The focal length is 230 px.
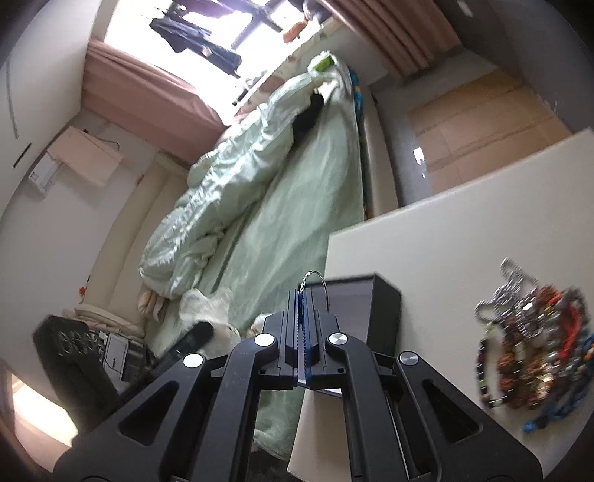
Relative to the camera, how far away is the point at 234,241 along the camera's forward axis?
2.238ft

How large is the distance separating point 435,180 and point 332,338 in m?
0.869

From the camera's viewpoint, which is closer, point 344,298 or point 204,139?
point 344,298

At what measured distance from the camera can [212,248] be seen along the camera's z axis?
0.842 metres

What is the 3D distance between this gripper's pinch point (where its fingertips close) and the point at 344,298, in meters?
0.100

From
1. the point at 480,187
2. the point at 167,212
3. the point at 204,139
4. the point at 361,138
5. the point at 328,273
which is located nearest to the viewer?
the point at 480,187

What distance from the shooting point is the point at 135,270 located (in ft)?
5.689

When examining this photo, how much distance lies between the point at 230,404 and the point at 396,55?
1614 mm

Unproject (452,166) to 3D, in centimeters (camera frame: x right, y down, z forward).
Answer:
(58.6, -27.1, 69.1)

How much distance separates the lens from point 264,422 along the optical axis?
0.849 ft

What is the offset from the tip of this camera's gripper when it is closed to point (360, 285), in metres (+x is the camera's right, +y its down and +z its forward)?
(0.058, 0.008, 0.076)

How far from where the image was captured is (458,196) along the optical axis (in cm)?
21.4

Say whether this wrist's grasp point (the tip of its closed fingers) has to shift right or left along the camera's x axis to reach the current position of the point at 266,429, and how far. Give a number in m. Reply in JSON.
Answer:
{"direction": "left", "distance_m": 0.048}

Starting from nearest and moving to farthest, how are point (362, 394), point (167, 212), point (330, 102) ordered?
point (362, 394) → point (330, 102) → point (167, 212)

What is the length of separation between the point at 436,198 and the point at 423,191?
620 millimetres

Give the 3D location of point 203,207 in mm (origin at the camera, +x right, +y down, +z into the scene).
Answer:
(-403, -131, 915)

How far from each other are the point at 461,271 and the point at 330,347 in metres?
0.181

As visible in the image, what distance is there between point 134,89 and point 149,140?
26.52 inches

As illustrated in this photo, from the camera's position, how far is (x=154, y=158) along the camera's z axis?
2128 millimetres

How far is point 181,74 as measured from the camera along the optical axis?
58.18 inches

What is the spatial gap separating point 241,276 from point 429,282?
1.418 ft

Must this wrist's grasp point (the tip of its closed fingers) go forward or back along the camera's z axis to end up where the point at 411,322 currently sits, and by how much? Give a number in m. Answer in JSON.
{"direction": "forward", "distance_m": 0.070}

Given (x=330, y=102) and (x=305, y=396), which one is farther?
(x=330, y=102)

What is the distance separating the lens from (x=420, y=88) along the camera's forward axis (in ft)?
3.302

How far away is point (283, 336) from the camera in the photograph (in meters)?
0.088

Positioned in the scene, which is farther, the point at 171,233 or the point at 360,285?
the point at 171,233

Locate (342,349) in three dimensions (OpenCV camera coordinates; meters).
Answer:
(0.016, 0.039, 0.073)
